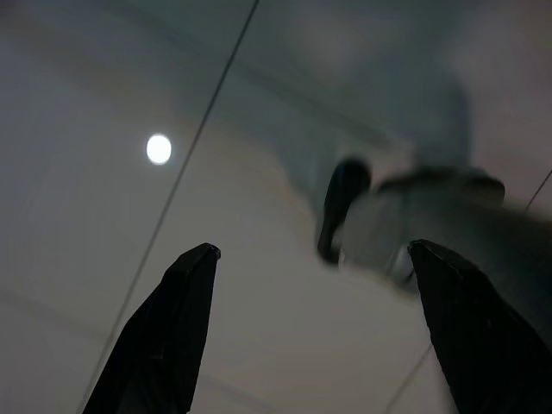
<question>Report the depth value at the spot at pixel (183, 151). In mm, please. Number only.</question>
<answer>591</answer>
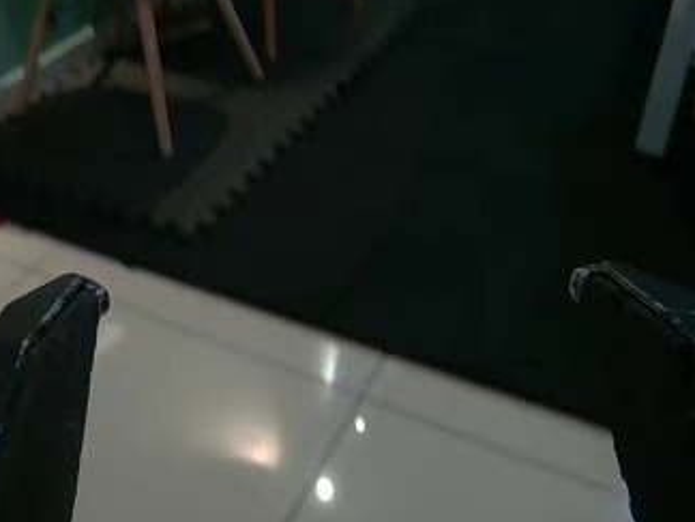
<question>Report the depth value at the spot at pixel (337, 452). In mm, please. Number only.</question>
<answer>1062</answer>
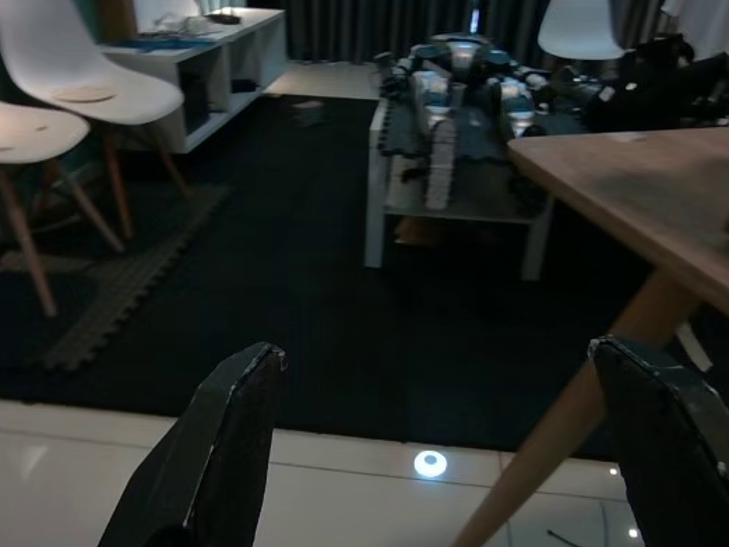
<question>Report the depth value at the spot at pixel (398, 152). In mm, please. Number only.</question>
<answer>1325</answer>
